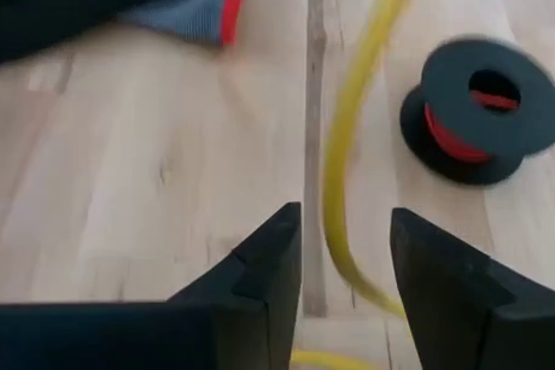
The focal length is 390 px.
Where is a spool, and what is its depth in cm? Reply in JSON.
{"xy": [483, 110], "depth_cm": 16.9}
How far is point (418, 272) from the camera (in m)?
0.084
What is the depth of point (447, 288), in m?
0.071
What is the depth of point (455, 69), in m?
0.178
